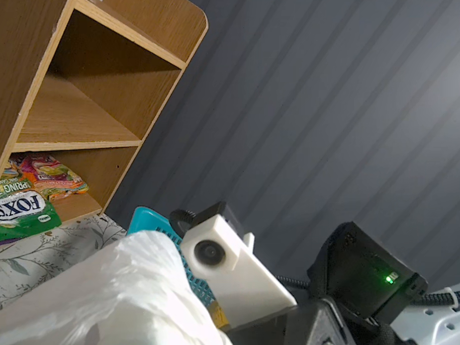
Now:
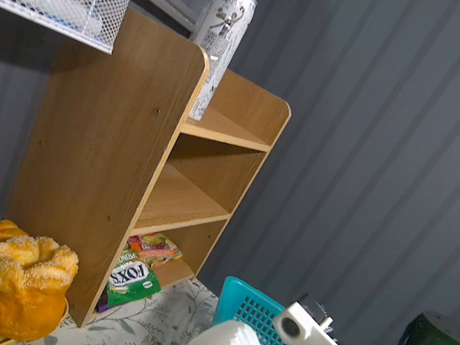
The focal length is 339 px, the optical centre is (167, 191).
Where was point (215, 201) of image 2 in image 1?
[124, 125]
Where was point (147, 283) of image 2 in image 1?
[43, 217]
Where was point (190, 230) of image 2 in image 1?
[96, 157]
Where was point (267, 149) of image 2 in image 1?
[182, 65]
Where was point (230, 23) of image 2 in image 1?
out of view
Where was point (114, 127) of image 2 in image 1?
out of view
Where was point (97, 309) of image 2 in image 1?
out of view
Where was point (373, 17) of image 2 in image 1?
out of view
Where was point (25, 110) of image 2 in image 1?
out of view
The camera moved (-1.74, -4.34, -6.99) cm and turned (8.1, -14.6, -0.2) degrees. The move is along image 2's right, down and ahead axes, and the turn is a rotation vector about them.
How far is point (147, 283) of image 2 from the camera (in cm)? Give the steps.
Match in image 1: (43, 217)
Lens distortion: small, but non-square pixels can throw off triangulation
Estimated depth ≈ 59.3 cm
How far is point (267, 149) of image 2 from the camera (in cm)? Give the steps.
Match in image 1: (182, 65)
Lens distortion: small, but non-square pixels can throw off triangulation
Estimated depth ≈ 63.7 cm
